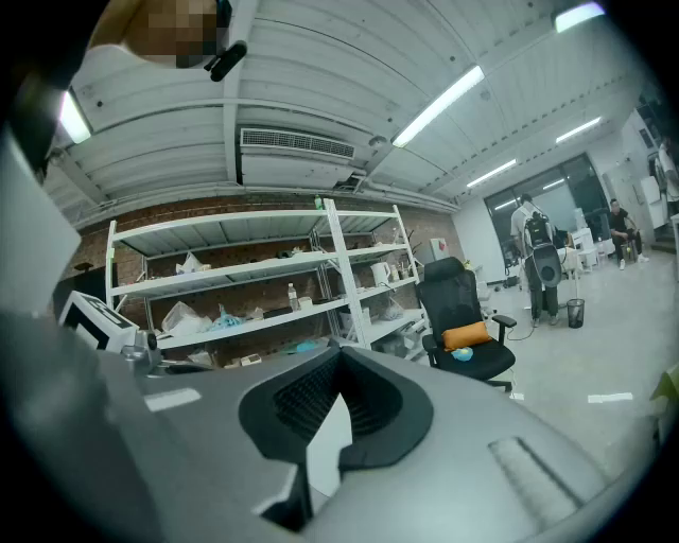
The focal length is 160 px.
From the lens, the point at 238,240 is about 1521 mm away.
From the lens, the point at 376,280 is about 1758 mm away.
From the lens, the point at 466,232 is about 3930 mm away.
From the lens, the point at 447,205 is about 3486 mm away.
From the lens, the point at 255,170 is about 1438 mm away.
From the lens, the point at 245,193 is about 1702 mm away.
